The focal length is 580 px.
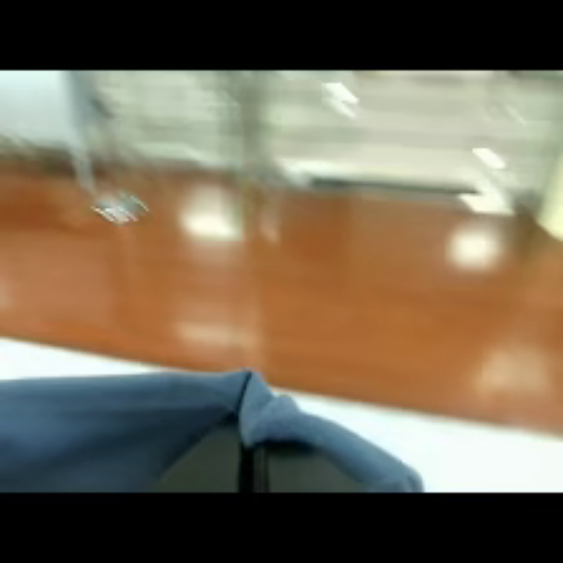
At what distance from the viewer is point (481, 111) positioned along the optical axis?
2070mm

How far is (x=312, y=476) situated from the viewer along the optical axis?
13.9 cm

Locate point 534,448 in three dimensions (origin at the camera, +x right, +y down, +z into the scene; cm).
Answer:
(40.4, 19.0, 80.7)

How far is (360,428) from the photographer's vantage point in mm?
860

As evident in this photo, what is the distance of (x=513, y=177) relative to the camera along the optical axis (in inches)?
86.58

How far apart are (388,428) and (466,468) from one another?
0.387ft

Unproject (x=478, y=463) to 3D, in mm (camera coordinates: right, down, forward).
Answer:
(324, 209, 800)

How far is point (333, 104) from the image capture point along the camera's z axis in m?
2.192

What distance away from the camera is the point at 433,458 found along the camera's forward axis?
811mm

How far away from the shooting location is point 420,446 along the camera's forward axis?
82.8cm

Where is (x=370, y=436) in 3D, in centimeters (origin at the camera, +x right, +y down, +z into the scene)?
(18.6, 18.2, 84.8)

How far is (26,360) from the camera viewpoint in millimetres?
1019

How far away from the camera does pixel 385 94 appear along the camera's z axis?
2109 millimetres

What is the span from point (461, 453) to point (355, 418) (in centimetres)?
15.5
